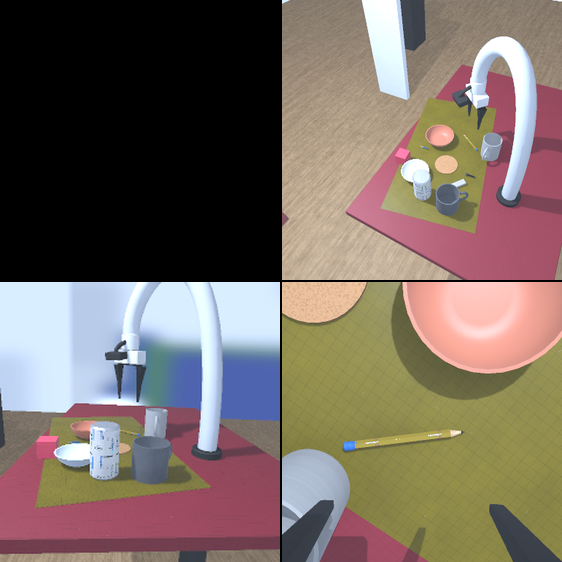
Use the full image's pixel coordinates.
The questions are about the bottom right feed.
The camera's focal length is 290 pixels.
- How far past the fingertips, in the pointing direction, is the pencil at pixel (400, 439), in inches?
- Around 4.5 inches forward.
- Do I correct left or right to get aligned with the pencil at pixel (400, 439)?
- My answer: left.
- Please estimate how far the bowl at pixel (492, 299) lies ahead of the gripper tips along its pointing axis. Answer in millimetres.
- Roughly 117 millimetres.
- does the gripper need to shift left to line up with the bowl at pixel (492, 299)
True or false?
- False.
